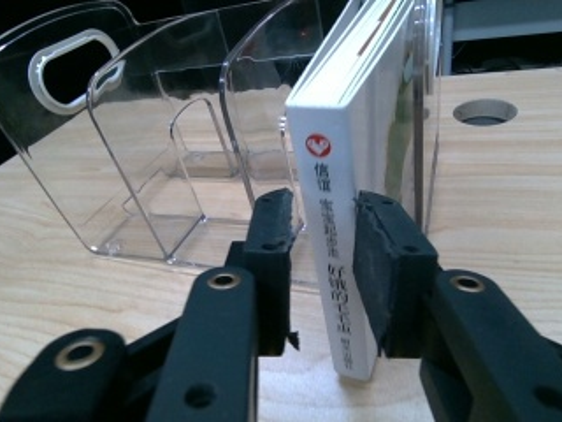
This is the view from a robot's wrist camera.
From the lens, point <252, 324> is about 6.1 centimeters away.
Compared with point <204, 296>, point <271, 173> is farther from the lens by 13.5 centimeters.
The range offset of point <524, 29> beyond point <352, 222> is 132.6 centimeters.
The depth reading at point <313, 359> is 18.5 centimeters.
